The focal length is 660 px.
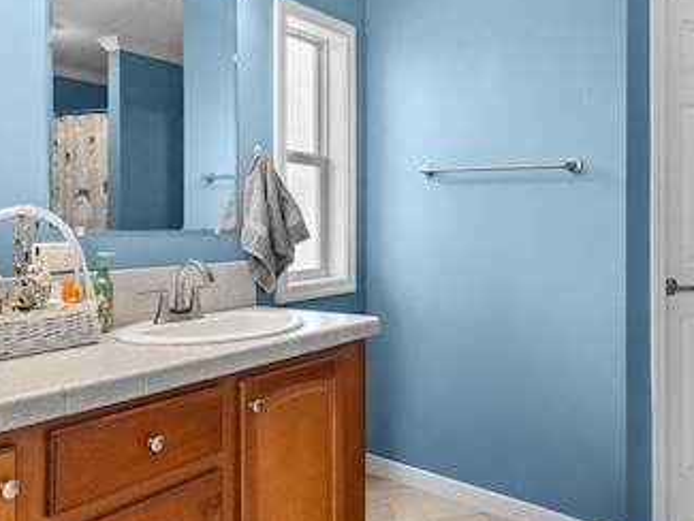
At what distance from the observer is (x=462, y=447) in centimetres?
273

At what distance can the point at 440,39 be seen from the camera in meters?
2.71

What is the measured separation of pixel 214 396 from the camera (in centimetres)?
150

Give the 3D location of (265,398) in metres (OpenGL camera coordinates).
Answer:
(-0.18, -0.32, -1.62)

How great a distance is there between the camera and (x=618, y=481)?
88.0 inches

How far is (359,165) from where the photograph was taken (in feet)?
9.76

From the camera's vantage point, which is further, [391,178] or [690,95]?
[391,178]

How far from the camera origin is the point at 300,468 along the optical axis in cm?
173

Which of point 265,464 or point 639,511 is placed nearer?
point 265,464

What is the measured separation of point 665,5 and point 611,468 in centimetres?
168

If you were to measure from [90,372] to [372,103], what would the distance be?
6.43ft

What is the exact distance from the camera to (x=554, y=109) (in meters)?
2.37

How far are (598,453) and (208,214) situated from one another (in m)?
1.60

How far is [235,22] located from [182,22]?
0.73 ft

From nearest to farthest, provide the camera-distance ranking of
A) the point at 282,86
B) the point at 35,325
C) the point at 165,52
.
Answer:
the point at 35,325, the point at 165,52, the point at 282,86

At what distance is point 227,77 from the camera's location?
2333 mm

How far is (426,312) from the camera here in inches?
111

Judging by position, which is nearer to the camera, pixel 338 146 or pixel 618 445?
pixel 618 445

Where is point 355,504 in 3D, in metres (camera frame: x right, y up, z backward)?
(0.04, -0.70, -1.92)

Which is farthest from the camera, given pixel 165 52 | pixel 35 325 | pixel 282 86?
pixel 282 86

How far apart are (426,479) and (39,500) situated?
1.94m

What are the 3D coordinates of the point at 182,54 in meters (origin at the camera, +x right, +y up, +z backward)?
(-0.50, 0.65, -2.19)

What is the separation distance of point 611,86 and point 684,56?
33cm
